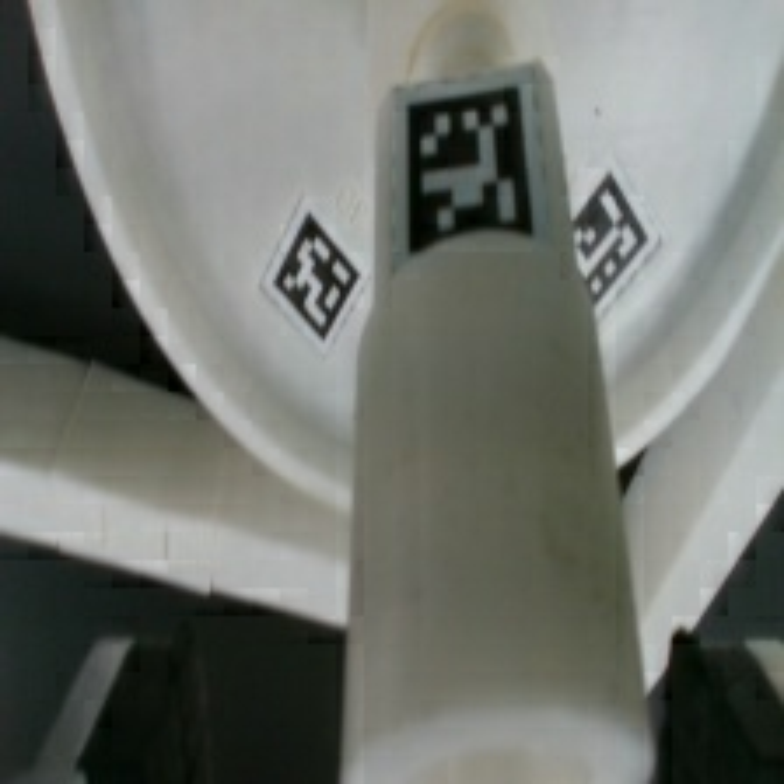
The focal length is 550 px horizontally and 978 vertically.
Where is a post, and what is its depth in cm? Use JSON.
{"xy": [491, 456], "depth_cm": 7.1}
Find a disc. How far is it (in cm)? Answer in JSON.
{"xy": [211, 176], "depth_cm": 15.9}
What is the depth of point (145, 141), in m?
0.152
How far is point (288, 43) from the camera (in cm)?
14.5
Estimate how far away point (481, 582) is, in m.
0.066
